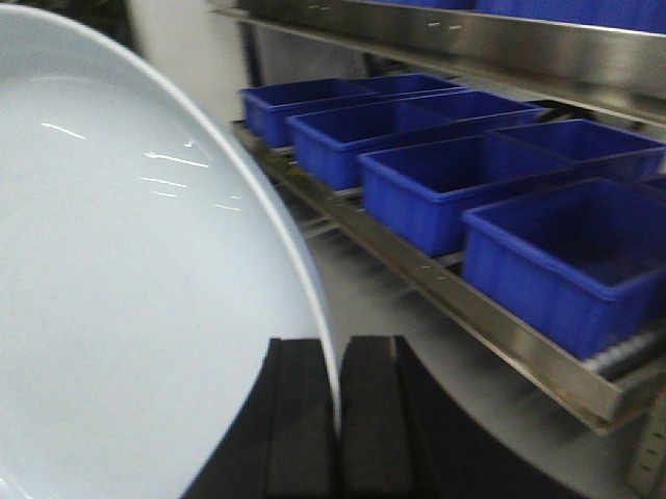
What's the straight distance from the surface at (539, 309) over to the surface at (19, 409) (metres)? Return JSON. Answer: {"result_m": 0.908}
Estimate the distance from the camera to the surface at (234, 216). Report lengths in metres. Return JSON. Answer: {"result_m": 0.141}
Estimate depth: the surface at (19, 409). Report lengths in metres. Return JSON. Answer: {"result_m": 0.168}
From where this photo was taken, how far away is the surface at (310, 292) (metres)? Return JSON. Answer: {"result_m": 0.112}
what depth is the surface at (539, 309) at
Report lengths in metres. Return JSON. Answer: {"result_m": 0.936}
